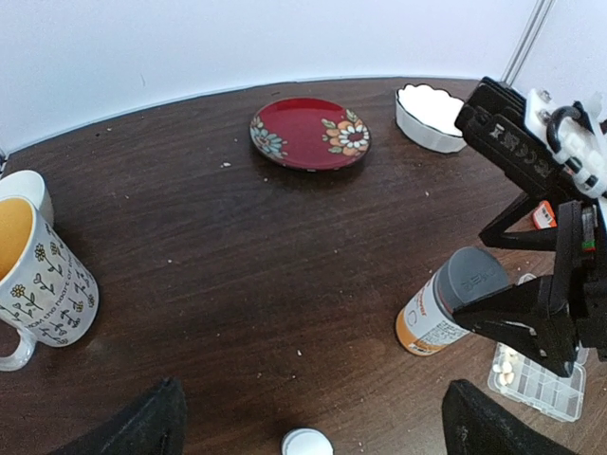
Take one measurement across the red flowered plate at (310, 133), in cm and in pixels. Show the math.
True size ≈ 15.8 cm
Edges: (249, 134), (370, 134)
Apparent size = 370 - 249 = 121 px
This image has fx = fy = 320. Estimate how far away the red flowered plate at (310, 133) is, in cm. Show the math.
Distance = focal length × true size / apparent size = 320 × 15.8 / 121 = 41.8 cm
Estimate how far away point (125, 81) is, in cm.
40.3
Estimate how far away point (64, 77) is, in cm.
34.3
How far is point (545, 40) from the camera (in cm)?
56.2
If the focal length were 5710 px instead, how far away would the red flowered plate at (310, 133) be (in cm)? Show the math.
Distance = focal length × true size / apparent size = 5710 × 15.8 / 121 = 745.6 cm
